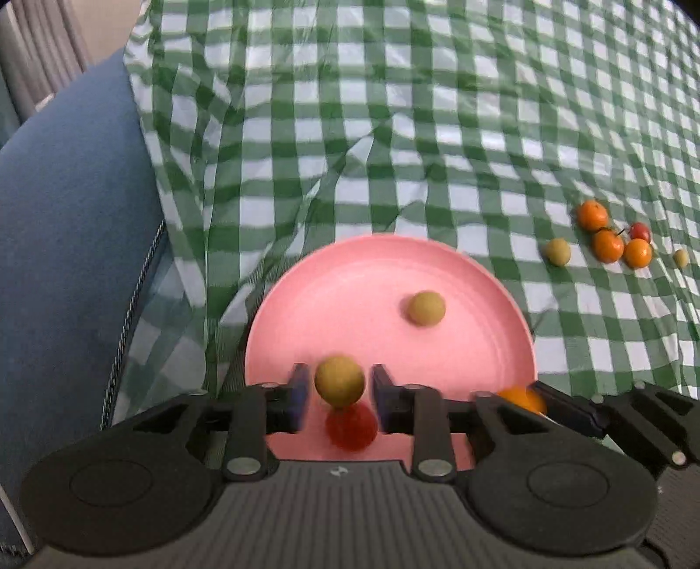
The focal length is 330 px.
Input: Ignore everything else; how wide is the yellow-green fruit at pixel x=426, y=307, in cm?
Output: 2.8
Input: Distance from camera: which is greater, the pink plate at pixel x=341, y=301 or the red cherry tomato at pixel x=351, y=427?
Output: pink plate
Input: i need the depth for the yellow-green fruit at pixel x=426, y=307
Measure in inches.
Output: 8.9
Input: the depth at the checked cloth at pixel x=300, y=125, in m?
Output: 0.344
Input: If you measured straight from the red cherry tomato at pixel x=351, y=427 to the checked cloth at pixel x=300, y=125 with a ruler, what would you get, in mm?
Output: 325
